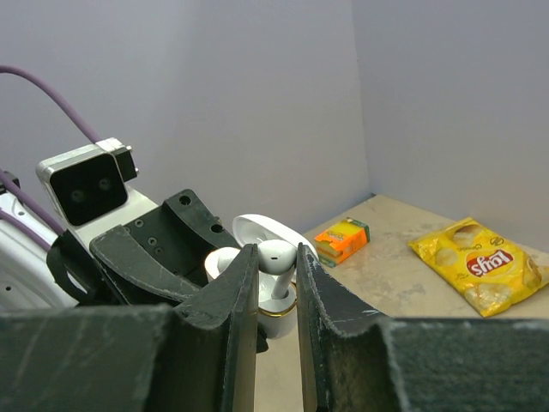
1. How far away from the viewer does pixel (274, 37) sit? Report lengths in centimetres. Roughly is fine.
It's roughly 76 cm from the lens.
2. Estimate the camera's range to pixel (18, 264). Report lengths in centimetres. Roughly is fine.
33 cm from the camera.
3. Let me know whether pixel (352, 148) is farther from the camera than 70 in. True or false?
false
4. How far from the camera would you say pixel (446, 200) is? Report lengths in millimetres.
Roughly 823 mm from the viewpoint.
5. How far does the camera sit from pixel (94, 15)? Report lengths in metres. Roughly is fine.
Estimated at 0.59 m.
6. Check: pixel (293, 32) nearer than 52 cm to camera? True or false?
false
